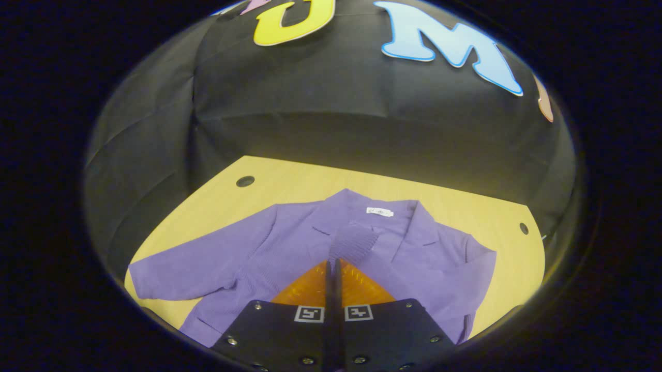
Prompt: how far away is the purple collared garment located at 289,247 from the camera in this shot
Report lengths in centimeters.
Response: 24.8 centimetres

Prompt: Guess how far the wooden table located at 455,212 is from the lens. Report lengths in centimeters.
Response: 31.2 centimetres

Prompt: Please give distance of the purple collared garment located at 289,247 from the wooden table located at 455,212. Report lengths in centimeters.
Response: 36.9 centimetres

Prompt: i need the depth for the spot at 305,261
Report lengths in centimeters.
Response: 22.7 centimetres

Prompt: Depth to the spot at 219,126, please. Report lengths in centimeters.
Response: 49.8 centimetres

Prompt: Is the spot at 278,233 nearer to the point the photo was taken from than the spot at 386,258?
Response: No

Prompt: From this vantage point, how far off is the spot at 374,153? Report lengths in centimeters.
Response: 39.8 centimetres

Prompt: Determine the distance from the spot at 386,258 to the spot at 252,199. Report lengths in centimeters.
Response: 31.3 centimetres

